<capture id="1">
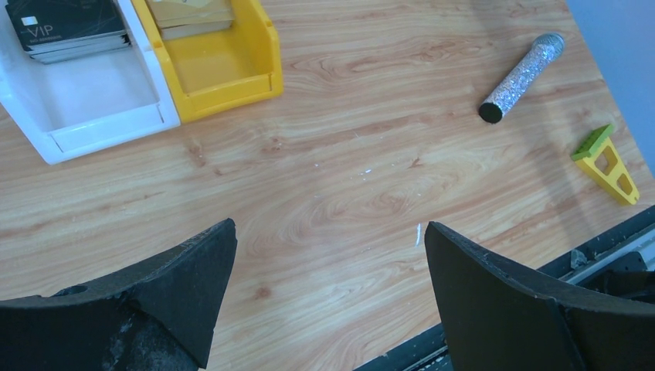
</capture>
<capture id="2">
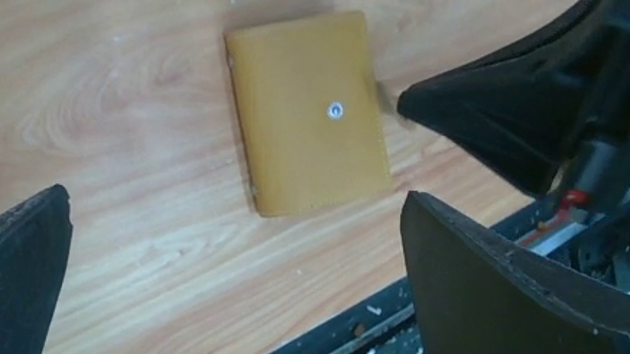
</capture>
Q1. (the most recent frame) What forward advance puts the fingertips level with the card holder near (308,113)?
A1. 139 mm along the approach axis.

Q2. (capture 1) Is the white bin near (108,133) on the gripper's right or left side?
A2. Left!

